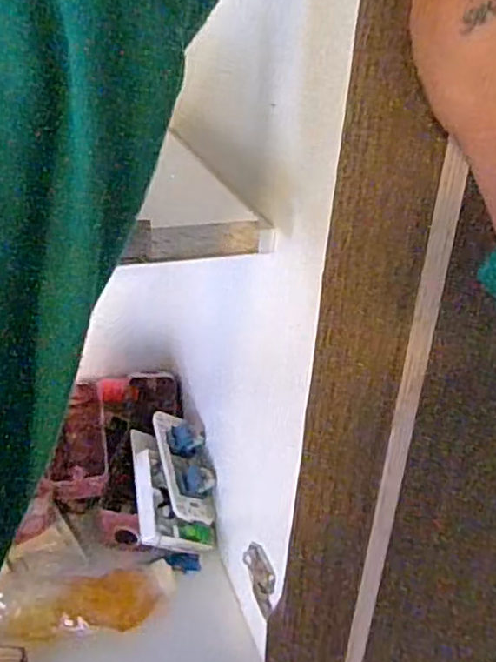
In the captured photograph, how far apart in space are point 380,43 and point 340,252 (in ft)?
0.345

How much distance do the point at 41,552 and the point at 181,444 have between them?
0.171 m

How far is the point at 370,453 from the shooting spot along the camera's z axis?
0.452 metres

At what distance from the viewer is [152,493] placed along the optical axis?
24.47 inches

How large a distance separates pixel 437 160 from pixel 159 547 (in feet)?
1.364

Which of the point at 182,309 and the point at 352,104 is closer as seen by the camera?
the point at 352,104

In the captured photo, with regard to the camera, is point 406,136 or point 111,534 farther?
point 111,534

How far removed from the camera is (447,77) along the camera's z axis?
0.938 ft

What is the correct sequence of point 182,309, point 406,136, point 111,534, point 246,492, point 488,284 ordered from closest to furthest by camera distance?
point 488,284, point 406,136, point 246,492, point 111,534, point 182,309

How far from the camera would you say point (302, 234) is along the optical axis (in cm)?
39.1

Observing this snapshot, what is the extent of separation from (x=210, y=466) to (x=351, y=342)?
1.011 feet

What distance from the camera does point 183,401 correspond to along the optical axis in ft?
2.422

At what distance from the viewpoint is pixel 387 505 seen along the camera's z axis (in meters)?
0.456

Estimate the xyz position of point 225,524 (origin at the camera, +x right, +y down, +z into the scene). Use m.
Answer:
(-0.022, 0.185, 0.630)

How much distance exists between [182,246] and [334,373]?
4.72 inches

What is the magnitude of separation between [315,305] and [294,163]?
0.086 m

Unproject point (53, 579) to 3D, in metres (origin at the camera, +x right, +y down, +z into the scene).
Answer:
(-0.182, 0.231, 0.608)

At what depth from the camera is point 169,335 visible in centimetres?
76.5

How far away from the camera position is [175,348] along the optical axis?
753 mm

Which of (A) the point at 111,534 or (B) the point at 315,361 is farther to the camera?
(A) the point at 111,534

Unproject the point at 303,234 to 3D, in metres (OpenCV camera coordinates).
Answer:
(0.032, -0.057, 0.389)

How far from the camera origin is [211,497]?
0.662 metres

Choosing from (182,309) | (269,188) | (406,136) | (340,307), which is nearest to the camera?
(406,136)
